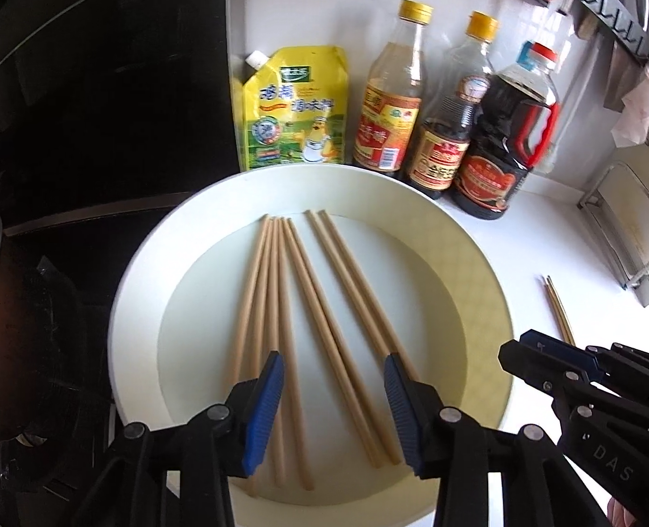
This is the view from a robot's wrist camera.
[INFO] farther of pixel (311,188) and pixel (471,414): Pixel (311,188).
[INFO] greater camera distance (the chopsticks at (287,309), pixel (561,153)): Pixel (561,153).
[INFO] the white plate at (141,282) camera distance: 19 cm.
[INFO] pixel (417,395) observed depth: 8 cm.
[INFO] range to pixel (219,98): 24 cm.
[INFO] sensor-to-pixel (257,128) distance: 32 cm.
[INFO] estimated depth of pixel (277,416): 18 cm.
